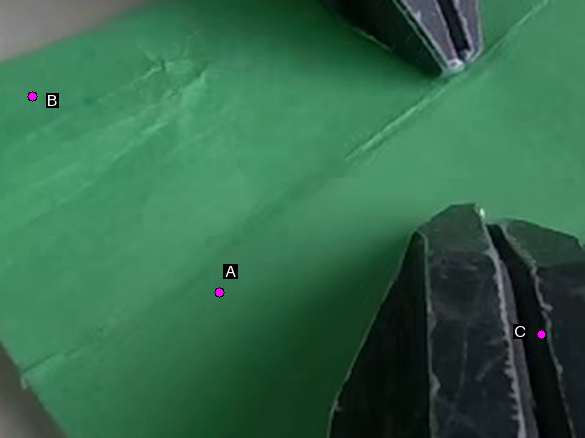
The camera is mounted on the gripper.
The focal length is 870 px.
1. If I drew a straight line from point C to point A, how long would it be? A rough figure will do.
about 2 inches
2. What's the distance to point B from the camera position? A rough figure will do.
about 5 inches
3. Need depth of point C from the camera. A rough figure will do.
about 3 inches
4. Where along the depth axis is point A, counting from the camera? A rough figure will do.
about 4 inches
